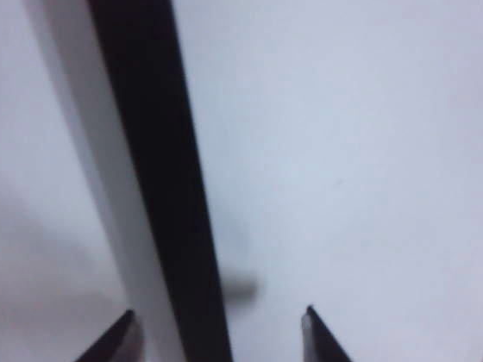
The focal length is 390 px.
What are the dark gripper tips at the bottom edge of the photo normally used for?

They are used for grasping and holding objects.

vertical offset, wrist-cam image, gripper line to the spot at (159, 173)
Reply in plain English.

In the eye-in-hand camera, the up/down gap between the gripper's aim and the spot at (159, 173) is 3.3 centimeters up.

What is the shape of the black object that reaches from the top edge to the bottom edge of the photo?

A long, straight bar

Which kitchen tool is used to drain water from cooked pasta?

A colander

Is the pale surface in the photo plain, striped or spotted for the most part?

Mostly plain

